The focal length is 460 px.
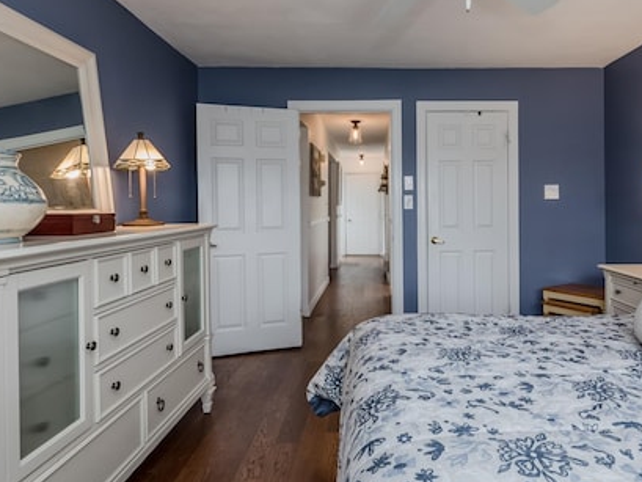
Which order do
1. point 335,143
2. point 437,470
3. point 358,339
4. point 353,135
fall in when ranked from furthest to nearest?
1. point 335,143
2. point 353,135
3. point 358,339
4. point 437,470

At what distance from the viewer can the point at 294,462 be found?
7.23ft

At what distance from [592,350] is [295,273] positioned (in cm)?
265

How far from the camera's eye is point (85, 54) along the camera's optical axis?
94.2 inches

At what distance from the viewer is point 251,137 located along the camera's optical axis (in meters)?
3.75

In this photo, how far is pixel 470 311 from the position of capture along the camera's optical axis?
3855 mm

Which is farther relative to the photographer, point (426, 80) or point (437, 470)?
point (426, 80)

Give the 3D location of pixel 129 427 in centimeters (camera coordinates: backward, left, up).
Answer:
(-199, 75, -74)

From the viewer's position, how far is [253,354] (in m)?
3.82

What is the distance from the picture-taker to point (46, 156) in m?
2.14

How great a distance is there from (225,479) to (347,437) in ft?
3.65

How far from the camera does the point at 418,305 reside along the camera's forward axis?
153 inches

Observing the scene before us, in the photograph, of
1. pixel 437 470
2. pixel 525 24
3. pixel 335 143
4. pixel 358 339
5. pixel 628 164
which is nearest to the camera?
pixel 437 470

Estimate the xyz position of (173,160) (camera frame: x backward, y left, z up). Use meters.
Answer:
(-3.59, 1.09, 0.61)

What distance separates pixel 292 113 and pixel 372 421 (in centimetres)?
302

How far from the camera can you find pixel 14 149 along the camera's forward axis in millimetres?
1961

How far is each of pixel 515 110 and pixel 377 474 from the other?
139 inches

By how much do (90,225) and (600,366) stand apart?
6.46 ft

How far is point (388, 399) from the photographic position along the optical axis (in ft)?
4.03

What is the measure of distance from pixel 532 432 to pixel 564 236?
3.20 metres

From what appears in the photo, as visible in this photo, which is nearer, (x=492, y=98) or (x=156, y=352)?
(x=156, y=352)

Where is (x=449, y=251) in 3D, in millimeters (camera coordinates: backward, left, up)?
(-3836, -1123, -92)
